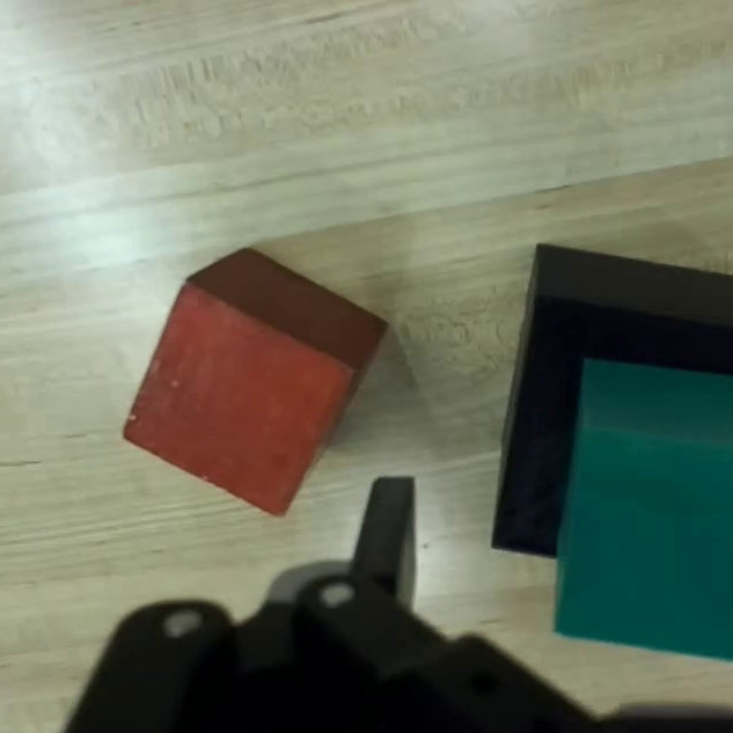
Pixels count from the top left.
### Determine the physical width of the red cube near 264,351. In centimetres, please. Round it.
5 centimetres

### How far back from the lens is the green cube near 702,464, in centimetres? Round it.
15 centimetres

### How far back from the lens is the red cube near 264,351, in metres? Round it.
0.22 metres

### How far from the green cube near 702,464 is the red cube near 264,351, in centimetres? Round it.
12 centimetres

